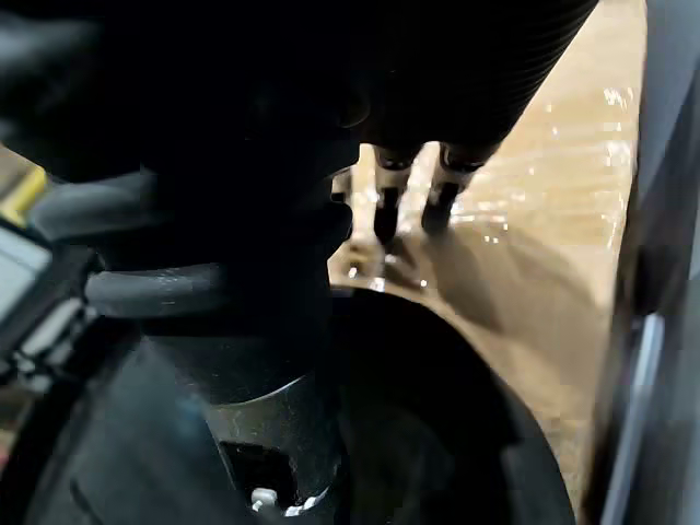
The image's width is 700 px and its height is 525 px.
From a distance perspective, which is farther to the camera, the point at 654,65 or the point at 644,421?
the point at 654,65

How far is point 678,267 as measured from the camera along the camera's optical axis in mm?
106

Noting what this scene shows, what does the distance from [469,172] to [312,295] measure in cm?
8.7

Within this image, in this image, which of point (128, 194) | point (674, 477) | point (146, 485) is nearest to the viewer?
point (128, 194)

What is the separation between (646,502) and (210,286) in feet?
0.396

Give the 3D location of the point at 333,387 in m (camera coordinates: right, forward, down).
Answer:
(-0.002, 0.085, 0.029)

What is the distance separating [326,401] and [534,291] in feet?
0.283

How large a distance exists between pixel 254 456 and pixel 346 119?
76 millimetres

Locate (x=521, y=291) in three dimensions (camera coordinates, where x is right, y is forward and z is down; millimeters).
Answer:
(66, 120, 5)

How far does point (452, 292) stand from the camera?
0.422ft

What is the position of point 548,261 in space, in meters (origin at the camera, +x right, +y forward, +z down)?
(0.077, 0.122, -0.006)

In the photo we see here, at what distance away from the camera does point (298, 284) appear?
65mm

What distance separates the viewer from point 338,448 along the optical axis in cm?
8.9

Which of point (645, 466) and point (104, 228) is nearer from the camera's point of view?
point (104, 228)

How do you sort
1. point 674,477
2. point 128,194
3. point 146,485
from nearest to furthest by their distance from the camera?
1. point 128,194
2. point 674,477
3. point 146,485

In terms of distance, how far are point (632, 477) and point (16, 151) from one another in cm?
15.2

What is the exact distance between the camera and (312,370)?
0.247 ft

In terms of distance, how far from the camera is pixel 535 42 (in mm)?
62

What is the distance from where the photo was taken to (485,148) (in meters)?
0.101

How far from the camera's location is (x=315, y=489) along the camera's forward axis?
0.277 ft

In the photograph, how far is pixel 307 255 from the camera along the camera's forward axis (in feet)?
0.212

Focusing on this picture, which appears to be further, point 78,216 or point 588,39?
point 588,39
